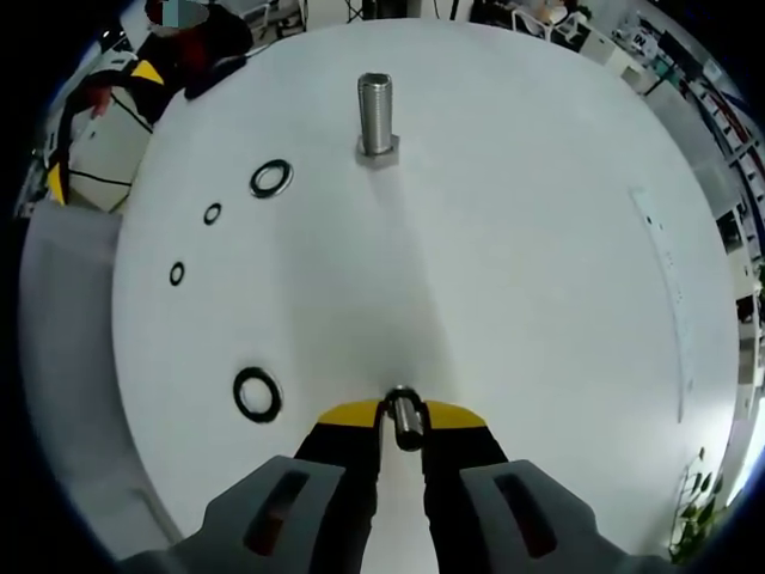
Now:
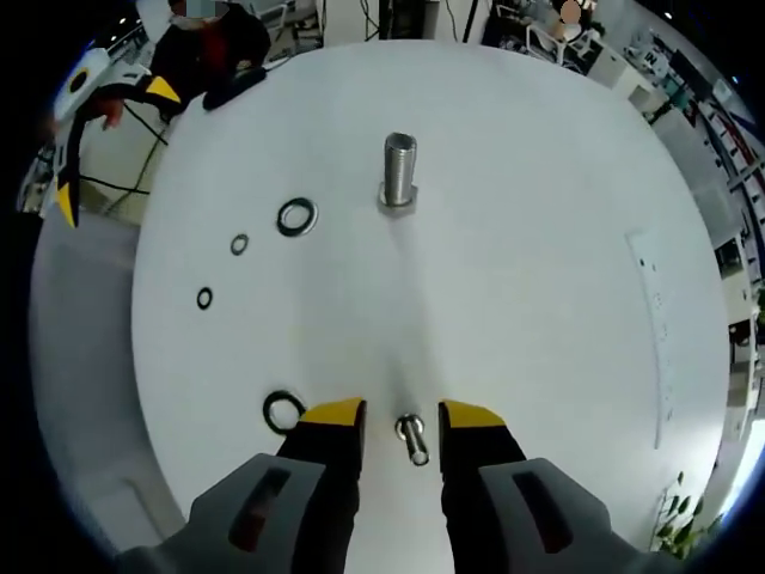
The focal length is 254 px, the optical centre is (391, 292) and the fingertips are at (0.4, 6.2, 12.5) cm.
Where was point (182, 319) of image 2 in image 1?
[156, 301]
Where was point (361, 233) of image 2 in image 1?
[339, 186]
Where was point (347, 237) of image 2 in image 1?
[323, 191]
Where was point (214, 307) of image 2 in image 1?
[186, 281]
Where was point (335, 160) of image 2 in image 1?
[313, 123]
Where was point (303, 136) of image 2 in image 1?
[281, 106]
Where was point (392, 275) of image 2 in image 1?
[374, 227]
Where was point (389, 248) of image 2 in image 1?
[369, 199]
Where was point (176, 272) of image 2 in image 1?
[152, 252]
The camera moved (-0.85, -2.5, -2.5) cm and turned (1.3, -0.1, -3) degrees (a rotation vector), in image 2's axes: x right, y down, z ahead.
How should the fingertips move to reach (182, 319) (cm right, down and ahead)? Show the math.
Match in image 1: (156, 301)
Lens distortion: too large to triangulate
Depth by eye ≈ 16.5 cm
Right of the camera ≈ -18.2 cm
Down from the camera ≈ 2.3 cm
From the fingertips = (right, down, depth) - fingertips = (-18.2, 2.3, 16.5) - (0.4, 6.2, 12.5) = (-18.6, -3.9, 4.0) cm
Would the fingertips close on that exact spot? no
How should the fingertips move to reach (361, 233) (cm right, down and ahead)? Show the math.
Match in image 1: (339, 186)
Lens distortion: too large to triangulate
Depth by eye ≈ 18.6 cm
Right of the camera = (x - centre x) * depth / focal length = (361 - 391) * 18.6 / 254 = -2.2 cm
Down from the camera = (y - centre y) * depth / focal length = (233 - 292) * 18.6 / 254 = -4.3 cm
From the fingertips = (right, down, depth) - fingertips = (-2.2, -4.3, 18.6) - (0.4, 6.2, 12.5) = (-2.6, -10.5, 6.1) cm
Would the fingertips close on that exact spot? no
